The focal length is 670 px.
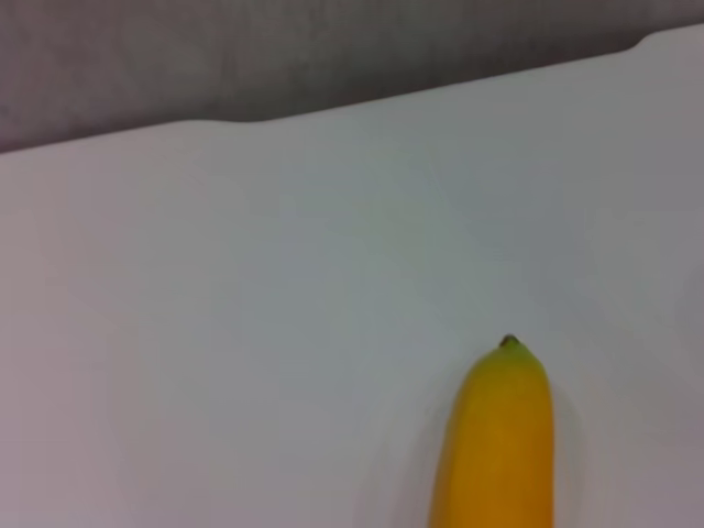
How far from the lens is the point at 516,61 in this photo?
550mm

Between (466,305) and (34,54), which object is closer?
(466,305)

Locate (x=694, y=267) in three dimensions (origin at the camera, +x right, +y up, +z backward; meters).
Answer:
(0.186, 0.000, -0.360)

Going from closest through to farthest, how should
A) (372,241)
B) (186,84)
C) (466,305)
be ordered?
(466,305) < (372,241) < (186,84)

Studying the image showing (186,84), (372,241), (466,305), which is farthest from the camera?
(186,84)

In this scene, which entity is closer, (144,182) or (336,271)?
(336,271)

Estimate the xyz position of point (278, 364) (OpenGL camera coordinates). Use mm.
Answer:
(-31, -46, -317)

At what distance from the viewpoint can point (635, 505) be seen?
256mm

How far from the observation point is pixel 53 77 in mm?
414

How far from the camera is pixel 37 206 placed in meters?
0.394

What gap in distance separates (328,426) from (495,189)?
204 millimetres

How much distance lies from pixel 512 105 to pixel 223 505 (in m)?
0.363

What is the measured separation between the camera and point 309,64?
464 millimetres

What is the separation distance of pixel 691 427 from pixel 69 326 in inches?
11.44

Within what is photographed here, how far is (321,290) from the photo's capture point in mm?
354

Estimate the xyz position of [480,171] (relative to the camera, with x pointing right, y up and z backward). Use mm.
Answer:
(88, 63, -437)

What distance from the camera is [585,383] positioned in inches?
11.89

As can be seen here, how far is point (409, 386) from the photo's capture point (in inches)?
11.95

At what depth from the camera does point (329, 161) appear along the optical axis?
1.443ft

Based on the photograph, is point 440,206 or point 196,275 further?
point 440,206

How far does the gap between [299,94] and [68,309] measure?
22.0cm

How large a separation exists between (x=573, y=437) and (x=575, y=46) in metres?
0.399

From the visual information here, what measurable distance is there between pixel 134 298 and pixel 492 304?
0.610ft
